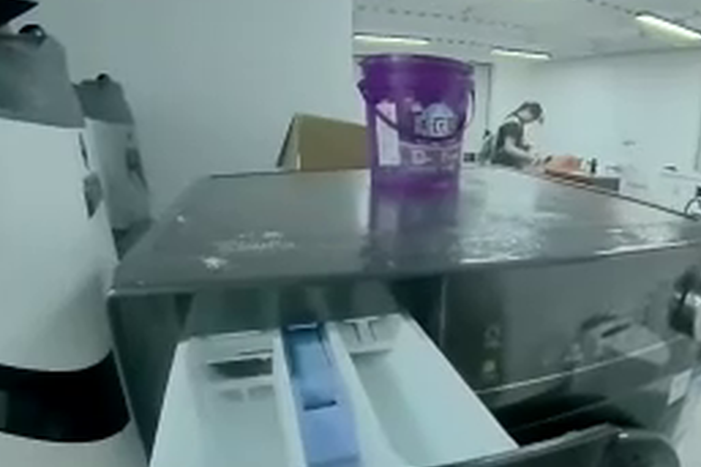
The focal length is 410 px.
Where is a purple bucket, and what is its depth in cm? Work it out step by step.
Pixel: (415, 96)
Edge pixels: (369, 122), (465, 122)
Size in pixels = 465 - 369 = 96 px
True size ≈ 13.6 cm
Depth = focal length × true size / size in pixels = 410 × 13.6 / 96 = 58.1 cm
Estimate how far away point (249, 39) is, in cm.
142.0
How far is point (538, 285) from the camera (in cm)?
27.8
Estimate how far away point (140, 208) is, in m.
1.218
